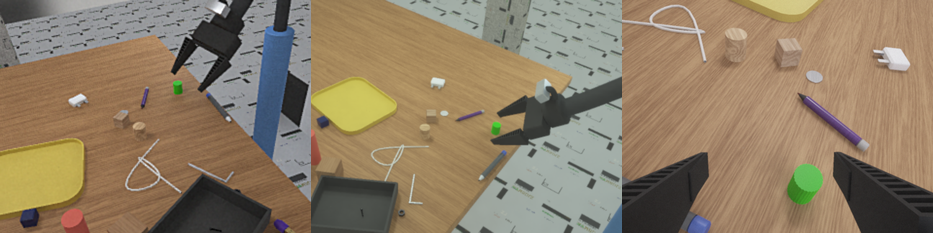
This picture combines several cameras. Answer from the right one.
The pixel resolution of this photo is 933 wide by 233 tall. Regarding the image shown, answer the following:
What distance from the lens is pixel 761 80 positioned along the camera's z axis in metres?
0.28

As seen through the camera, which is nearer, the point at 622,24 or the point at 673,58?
the point at 673,58

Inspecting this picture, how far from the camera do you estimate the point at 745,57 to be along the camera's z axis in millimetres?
299

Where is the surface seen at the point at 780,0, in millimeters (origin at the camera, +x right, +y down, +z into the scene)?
(6, -206, 411)

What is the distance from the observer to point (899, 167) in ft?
0.75

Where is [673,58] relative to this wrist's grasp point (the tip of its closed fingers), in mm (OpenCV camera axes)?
(-120, -104, 116)

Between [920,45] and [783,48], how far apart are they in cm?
26.2

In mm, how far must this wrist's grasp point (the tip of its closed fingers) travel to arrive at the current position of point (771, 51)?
197

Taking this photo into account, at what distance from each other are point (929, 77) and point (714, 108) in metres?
0.30

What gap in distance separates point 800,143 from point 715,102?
0.323ft

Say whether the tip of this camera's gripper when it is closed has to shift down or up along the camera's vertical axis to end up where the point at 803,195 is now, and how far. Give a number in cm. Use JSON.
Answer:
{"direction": "down", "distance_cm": 2.6}

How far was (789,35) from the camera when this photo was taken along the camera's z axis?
349 mm

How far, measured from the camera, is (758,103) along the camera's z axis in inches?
9.94

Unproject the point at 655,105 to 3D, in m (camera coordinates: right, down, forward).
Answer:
(-0.122, -0.011, 0.229)

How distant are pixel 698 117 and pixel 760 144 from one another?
0.221ft

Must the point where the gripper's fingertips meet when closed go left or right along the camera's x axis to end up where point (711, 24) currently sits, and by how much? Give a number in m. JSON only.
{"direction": "left", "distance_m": 0.091}

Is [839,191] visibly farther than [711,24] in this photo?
No

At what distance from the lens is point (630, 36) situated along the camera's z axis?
0.29 metres

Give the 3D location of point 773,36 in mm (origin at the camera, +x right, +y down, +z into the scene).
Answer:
(-6, -119, 340)

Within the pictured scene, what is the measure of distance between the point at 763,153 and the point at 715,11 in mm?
258

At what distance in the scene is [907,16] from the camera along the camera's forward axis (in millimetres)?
461

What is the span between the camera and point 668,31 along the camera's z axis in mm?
309

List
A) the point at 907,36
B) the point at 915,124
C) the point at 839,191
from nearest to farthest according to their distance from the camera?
the point at 839,191 < the point at 915,124 < the point at 907,36

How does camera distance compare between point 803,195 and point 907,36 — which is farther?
point 907,36

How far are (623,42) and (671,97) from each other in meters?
0.11

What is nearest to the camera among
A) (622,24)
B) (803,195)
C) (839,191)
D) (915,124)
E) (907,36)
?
(803,195)

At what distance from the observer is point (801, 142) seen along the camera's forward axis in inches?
8.99
